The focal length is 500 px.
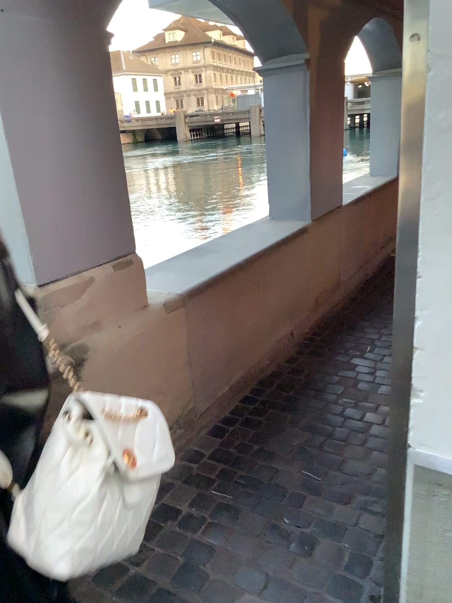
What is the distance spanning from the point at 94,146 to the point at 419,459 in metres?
1.35

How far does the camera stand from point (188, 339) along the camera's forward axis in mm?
2150

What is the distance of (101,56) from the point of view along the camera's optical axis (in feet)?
5.37

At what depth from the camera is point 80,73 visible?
1597mm

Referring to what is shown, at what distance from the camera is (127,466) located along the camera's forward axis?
77 centimetres

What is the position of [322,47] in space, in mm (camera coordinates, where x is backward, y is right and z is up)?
(-3008, 585, 1486)

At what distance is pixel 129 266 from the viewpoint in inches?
74.1

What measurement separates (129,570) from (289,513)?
22.7 inches

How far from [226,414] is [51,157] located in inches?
56.9

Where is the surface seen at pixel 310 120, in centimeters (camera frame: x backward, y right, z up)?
(-306, 52, 107)

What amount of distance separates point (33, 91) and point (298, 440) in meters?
1.68

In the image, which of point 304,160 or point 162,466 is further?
point 304,160

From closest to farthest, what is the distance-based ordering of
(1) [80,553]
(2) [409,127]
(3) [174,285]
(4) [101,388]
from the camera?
(1) [80,553] < (2) [409,127] < (4) [101,388] < (3) [174,285]

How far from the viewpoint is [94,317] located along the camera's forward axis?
175cm

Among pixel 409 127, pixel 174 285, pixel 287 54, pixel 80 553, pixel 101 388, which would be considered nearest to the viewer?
pixel 80 553

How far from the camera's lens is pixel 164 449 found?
86 centimetres

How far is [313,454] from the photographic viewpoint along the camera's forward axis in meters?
2.10

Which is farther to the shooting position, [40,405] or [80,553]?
[40,405]

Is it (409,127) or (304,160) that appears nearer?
(409,127)

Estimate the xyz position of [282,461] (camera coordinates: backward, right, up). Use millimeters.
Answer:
(-2070, 237, -688)

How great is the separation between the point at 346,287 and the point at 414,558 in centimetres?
290

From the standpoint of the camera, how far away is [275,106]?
10.2ft

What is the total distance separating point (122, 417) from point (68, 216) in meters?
0.99
